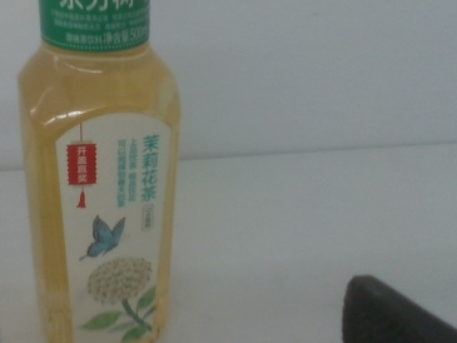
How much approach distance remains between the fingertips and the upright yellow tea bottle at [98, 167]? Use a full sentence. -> In the gripper's forward direction, the gap from the tips to the upright yellow tea bottle at [98, 167] measures 3.9 in.
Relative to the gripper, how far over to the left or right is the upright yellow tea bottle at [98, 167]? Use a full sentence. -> The lateral move that lines the hand up with the upright yellow tea bottle at [98, 167] is 0.9 in left.
